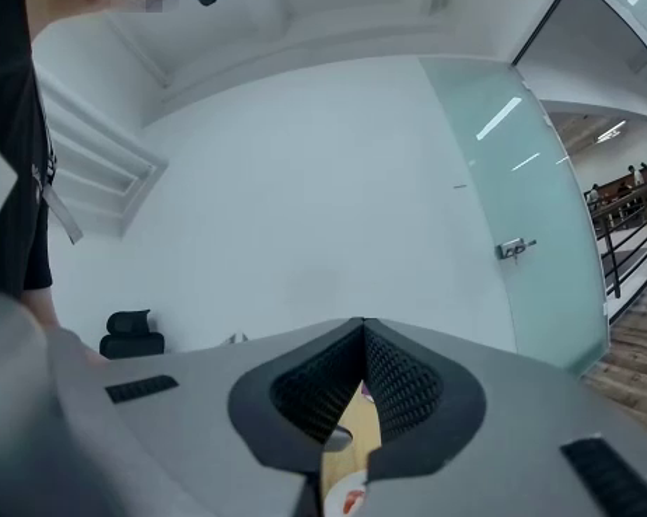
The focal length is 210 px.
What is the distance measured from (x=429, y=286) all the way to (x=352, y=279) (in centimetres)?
38.7

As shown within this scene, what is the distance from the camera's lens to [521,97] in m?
0.791

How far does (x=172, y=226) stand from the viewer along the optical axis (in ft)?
4.094

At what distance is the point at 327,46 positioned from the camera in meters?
1.282

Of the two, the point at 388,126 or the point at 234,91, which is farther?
the point at 234,91

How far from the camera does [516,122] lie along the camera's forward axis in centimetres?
81.5

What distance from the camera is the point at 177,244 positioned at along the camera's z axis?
1236mm

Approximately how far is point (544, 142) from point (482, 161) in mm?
579

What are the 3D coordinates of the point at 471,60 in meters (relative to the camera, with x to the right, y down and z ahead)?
(1.003, -1.399, 0.860)

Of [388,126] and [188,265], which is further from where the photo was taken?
[188,265]

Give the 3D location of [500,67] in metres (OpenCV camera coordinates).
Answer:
(1.260, -1.388, 0.812)

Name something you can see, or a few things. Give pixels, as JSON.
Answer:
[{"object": "shrimp", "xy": [350, 499]}]

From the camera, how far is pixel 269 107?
116.0cm

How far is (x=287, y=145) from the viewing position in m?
1.124

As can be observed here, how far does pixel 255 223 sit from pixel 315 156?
0.493 m

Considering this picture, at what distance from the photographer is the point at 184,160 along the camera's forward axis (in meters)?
1.258

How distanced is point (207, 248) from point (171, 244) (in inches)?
11.77
